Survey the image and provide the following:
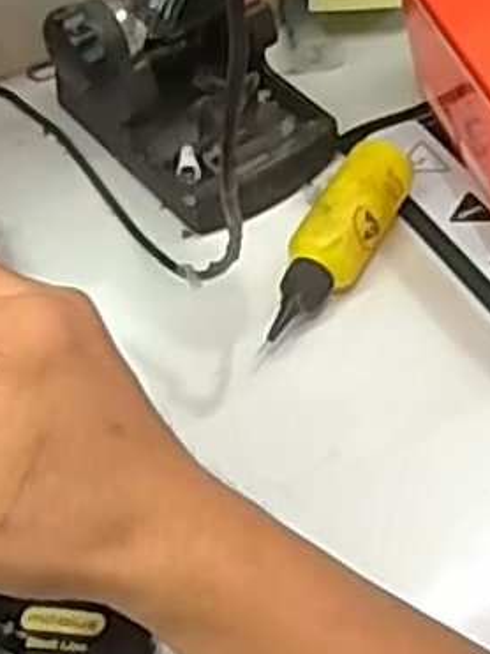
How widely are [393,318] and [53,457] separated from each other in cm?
23.3

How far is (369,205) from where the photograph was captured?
19.70 inches

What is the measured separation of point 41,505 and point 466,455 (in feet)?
0.695

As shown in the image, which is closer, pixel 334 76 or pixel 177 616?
pixel 177 616

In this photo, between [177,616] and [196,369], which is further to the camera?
[196,369]

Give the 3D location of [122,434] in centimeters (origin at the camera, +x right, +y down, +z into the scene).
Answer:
(-3.6, 3.2, 32.2)

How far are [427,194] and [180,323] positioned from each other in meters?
0.149

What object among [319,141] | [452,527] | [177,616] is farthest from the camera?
[319,141]

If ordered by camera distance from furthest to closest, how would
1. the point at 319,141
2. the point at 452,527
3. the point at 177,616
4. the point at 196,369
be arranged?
the point at 319,141 → the point at 196,369 → the point at 452,527 → the point at 177,616

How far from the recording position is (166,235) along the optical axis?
0.535 m

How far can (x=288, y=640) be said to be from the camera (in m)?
0.316

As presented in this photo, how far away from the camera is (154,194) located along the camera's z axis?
554mm

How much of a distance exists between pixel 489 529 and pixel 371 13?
32.7 centimetres

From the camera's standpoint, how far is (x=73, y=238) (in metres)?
0.532

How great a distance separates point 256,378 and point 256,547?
165mm

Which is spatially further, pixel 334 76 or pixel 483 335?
pixel 334 76

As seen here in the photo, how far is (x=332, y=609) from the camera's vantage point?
0.321 m

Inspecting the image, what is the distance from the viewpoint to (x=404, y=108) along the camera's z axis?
588 millimetres

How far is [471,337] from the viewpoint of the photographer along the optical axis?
493 millimetres

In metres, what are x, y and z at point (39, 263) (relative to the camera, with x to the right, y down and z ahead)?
(-0.098, -0.031, 0.519)

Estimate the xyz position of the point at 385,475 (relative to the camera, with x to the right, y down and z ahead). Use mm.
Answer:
(59, 62, 447)

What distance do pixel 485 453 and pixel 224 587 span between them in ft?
0.583

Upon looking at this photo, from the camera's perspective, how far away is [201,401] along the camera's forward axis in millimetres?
475
